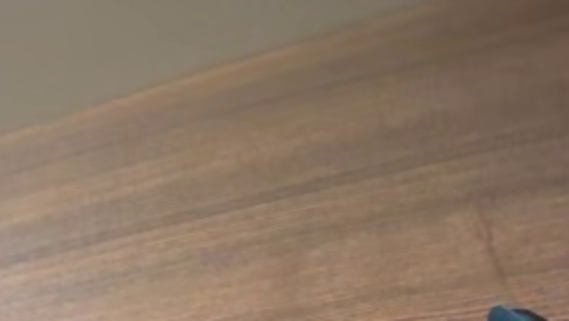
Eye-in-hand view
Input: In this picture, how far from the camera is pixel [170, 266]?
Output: From the lens, pixel [170, 266] is about 407 mm away.
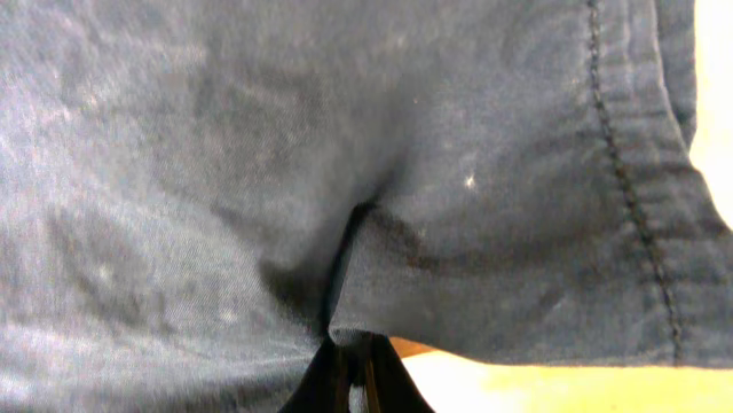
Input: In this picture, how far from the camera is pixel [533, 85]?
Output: From the lens, pixel [533, 85] is about 92 mm away.
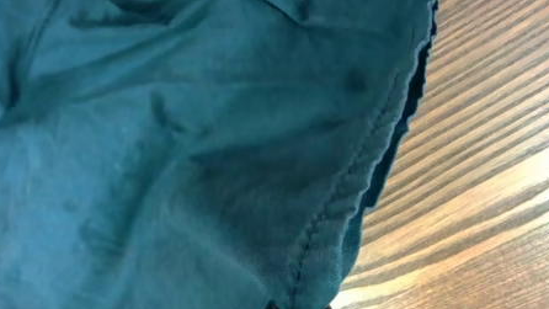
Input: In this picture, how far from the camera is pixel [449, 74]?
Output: From the lens, pixel [449, 74] is about 232 mm away.
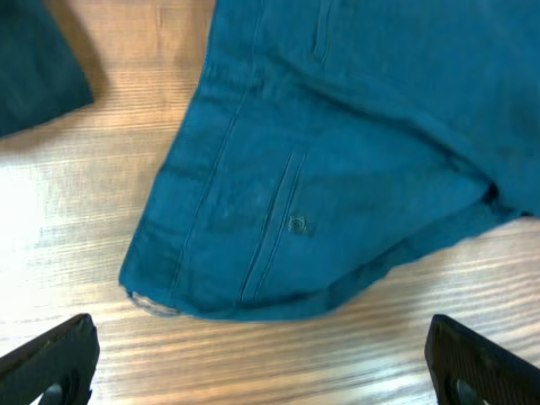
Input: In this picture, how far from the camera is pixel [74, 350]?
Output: From the lens, pixel [74, 350] is about 84 mm away.
